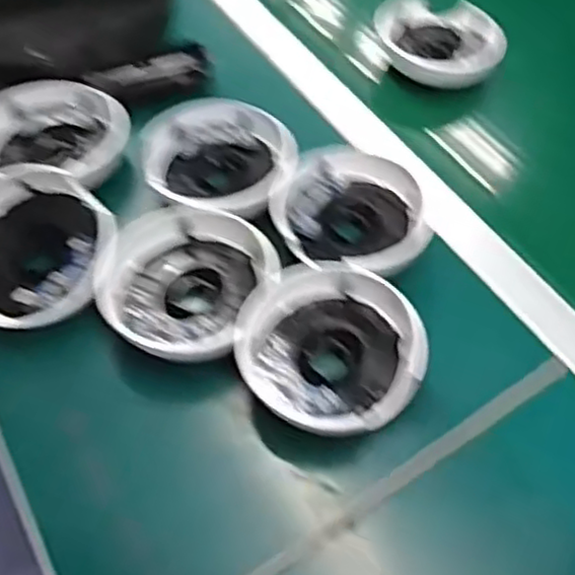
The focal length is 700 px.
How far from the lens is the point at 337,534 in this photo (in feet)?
1.460

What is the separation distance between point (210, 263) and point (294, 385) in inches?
4.71

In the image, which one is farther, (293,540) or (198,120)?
(198,120)

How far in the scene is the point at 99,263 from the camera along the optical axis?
0.501m

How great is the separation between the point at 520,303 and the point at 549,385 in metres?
0.076

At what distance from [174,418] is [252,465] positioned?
0.062 meters

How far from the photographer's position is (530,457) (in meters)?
0.477

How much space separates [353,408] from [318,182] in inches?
7.73

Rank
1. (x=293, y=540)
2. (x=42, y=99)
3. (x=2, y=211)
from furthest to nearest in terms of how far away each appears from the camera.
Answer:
(x=42, y=99), (x=2, y=211), (x=293, y=540)

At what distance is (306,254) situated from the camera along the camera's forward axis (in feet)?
1.700

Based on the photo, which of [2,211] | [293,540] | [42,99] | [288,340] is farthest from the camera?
[42,99]

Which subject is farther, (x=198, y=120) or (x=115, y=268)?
(x=198, y=120)

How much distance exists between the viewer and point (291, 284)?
49.7 centimetres

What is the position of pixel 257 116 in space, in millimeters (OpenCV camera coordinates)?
(-26, -147, 590)

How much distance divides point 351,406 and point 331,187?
19.0cm

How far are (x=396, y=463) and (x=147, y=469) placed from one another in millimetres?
161

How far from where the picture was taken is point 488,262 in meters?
0.560

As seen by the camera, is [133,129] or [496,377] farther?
[133,129]

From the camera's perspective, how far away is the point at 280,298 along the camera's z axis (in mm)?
495

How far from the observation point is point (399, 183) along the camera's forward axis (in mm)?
545

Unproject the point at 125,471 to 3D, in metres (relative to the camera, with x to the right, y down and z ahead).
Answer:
(-0.103, 0.116, 0.471)

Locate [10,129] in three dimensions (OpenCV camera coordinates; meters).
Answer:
(-0.235, -0.136, 0.606)

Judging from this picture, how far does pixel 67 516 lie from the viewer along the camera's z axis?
17.89 inches
